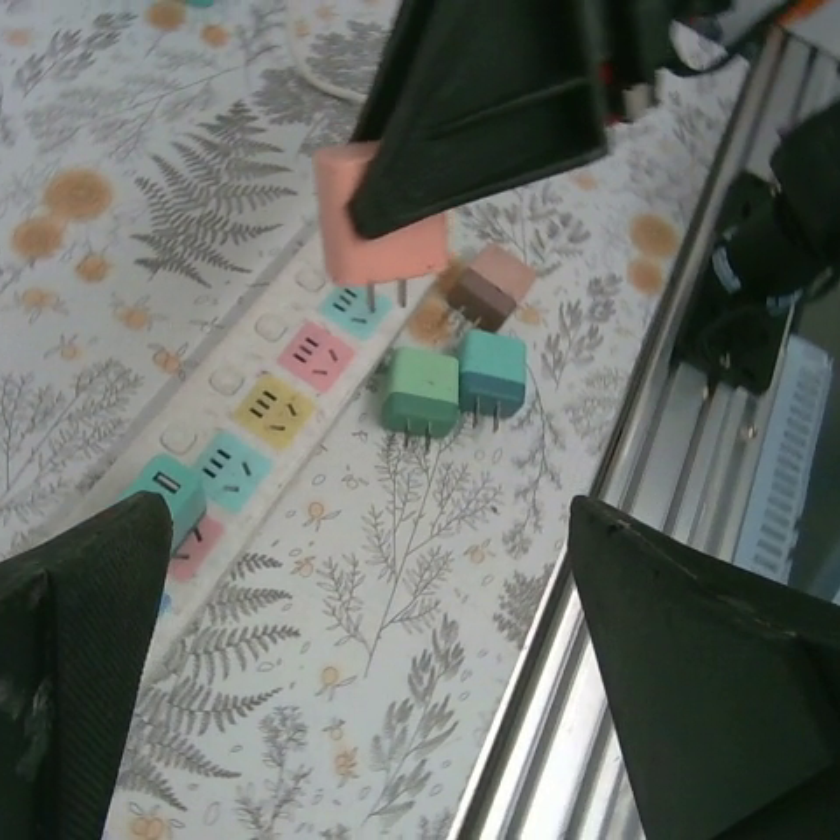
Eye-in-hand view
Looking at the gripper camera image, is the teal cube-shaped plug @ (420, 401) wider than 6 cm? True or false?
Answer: False
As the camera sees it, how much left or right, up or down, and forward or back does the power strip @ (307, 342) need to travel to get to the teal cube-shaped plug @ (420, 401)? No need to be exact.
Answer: Right by 7 cm, down by 3 cm and forward by 1 cm
